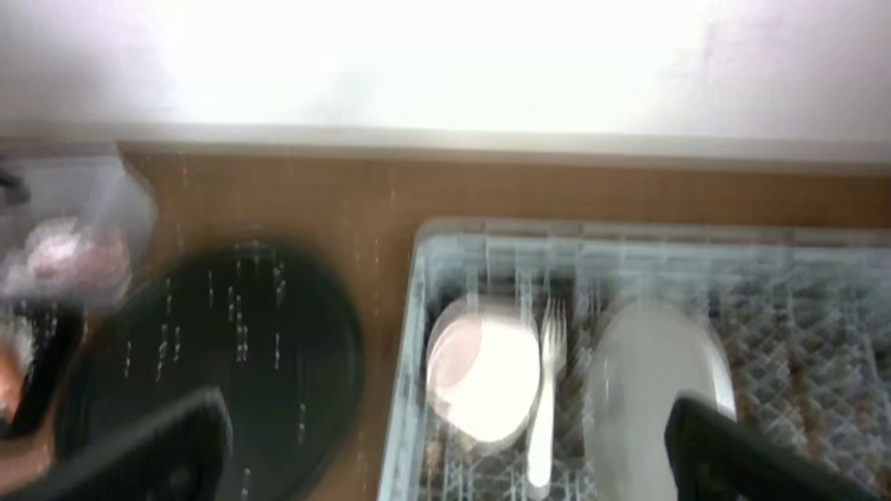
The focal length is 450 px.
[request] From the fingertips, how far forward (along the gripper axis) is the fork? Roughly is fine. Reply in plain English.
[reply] Approx. 0.24 metres.
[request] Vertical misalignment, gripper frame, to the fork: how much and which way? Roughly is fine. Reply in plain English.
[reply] 0.28 metres down in the tool frame.
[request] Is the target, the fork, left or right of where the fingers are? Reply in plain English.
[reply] Right!
